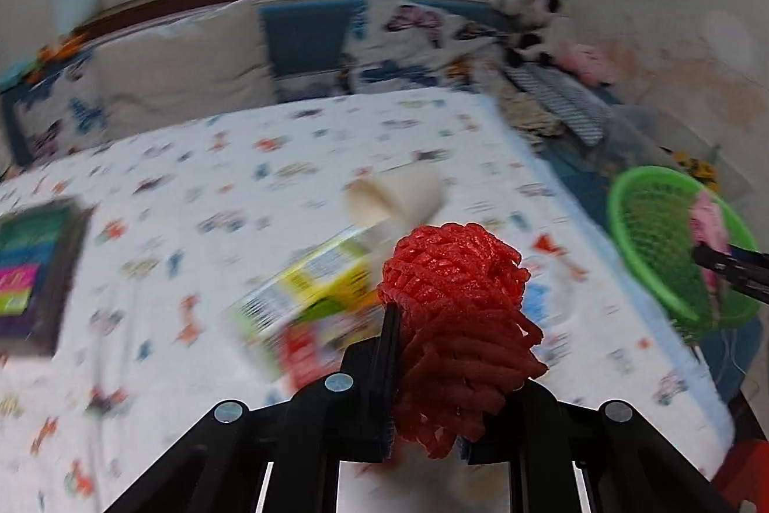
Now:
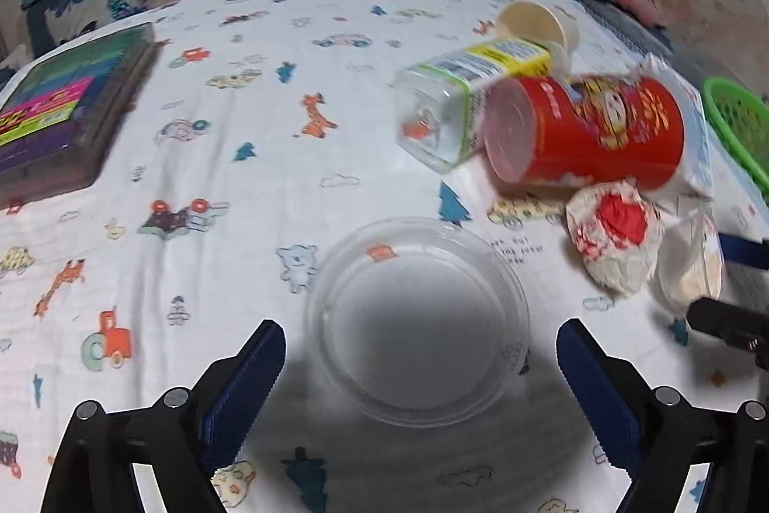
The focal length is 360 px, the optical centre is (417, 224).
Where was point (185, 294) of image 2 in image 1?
[117, 458]
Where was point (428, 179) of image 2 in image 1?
[258, 388]
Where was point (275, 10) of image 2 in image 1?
[181, 171]
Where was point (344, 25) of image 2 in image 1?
[228, 197]
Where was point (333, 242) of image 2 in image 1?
hidden
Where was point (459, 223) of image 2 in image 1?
hidden
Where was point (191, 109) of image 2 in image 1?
[111, 297]
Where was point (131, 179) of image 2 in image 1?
[76, 360]
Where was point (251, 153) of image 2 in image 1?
[148, 353]
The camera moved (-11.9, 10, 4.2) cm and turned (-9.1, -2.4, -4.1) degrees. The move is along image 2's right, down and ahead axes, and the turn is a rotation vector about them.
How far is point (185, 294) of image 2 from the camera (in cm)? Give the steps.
Same point in image 1: (117, 458)
Lens distortion: too large to triangulate
Depth by eye ≈ 14.6 cm
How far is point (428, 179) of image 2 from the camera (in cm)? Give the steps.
Same point in image 1: (258, 388)
Lens distortion: too large to triangulate
Depth by eye ≈ 20.8 cm
